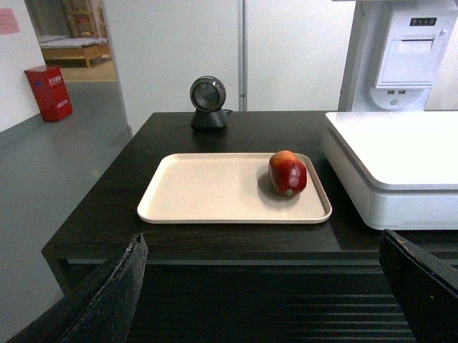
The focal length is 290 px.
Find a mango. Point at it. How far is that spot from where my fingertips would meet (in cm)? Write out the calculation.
Where the fingertips would meet: at (261, 242), depth ≈ 10.0 cm
Mango: at (288, 172), depth ≈ 46.3 cm
Forward = object depth − fingertip depth = 46.3 − 10.0 = 36.3 cm
Right of the fingertips ≈ 7.4 cm
Down from the fingertips ≈ -3.1 cm
Distance = √(forward² + right² + down²) = √(36.3² + 7.4² + (-3.1)²) = 37.2 cm
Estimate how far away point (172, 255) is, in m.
0.391
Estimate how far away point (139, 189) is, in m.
0.521
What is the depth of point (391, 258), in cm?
9.3
